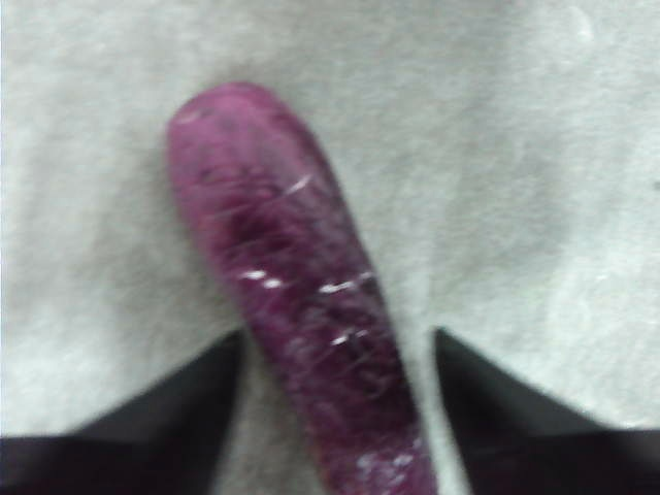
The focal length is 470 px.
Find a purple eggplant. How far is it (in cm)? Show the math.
Position in the image: (258, 193)
Opposite edges: (249, 324), (372, 269)
Span in the image = √((372 − 249)² + (324 − 269)²) = 135 px
Real span ≈ 3.4 cm
Depth = focal length × real span ÷ span in the image = 470 × 3.4 ÷ 135 = 11.8 cm
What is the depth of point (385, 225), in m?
0.153
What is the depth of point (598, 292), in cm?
16.7
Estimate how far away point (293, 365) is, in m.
0.115
